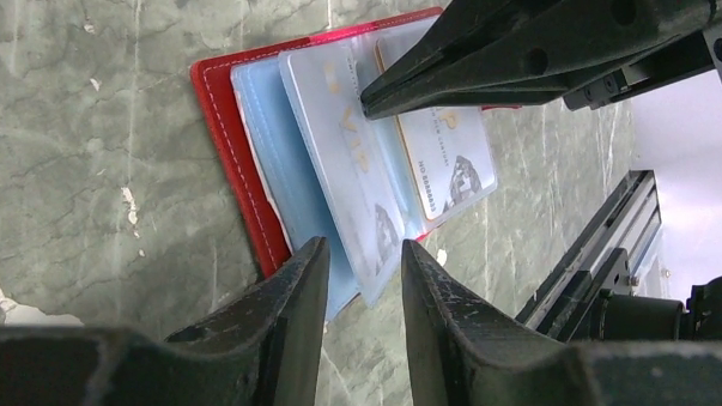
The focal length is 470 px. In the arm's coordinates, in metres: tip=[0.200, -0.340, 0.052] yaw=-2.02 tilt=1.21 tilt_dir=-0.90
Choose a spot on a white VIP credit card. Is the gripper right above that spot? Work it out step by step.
White VIP credit card: at (317, 74)
Going straight down, the gripper lands at: (292, 251)
Error right in the picture: about -0.003 m
Error up in the picture: about 0.064 m
Picture right, in the arm's axes = (cos(yaw), sin(yaw)) = (cos(-2.02), sin(-2.02)) = (-0.434, -0.901)
Picture up, in the arm's axes = (-sin(yaw), cos(yaw)) = (0.901, -0.434)
Move = error right * picture right + error up * picture up = -0.003 * (-0.434, -0.901) + 0.064 * (0.901, -0.434) = (0.059, -0.025) m
Goal = tip + move = (0.200, -0.340) + (0.059, -0.025) = (0.259, -0.365) m
Length of the move = sqrt(0.059^2 + (-0.025)^2) = 0.064 m
Lined up (within 0.02 m)? 0.064 >= 0.02, so no
